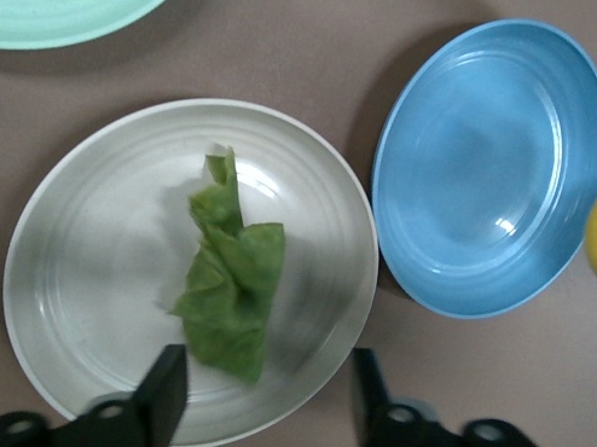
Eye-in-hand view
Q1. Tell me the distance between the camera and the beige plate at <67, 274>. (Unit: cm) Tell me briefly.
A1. Maybe 23.4 cm.

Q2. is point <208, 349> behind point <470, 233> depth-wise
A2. No

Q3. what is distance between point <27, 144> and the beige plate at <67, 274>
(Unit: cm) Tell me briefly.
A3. 6.6 cm or so.

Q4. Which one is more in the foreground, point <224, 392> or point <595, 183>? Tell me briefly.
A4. point <224, 392>

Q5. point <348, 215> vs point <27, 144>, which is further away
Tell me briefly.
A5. Point <348, 215> is further.

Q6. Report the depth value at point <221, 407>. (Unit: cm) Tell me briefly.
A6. Maybe 28.1 cm.

